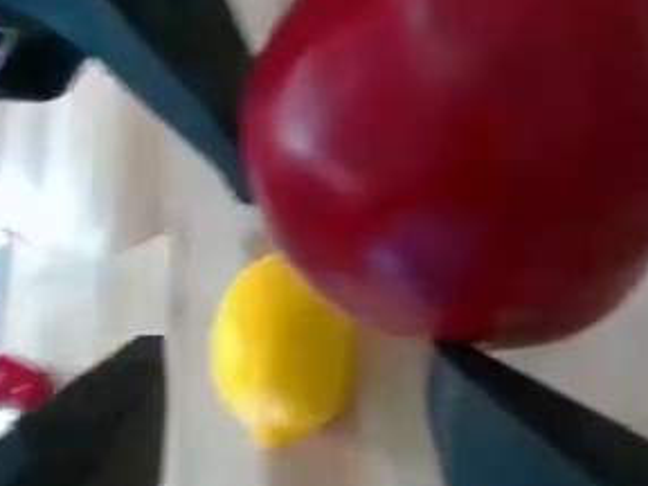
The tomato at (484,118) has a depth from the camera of 8.4 cm.
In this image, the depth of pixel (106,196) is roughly 38.9 cm.
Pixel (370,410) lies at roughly 26.5 cm from the camera.
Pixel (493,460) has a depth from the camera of 8.7 cm.
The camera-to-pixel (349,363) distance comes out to 25.5 cm.
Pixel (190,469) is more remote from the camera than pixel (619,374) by 5.8 cm.
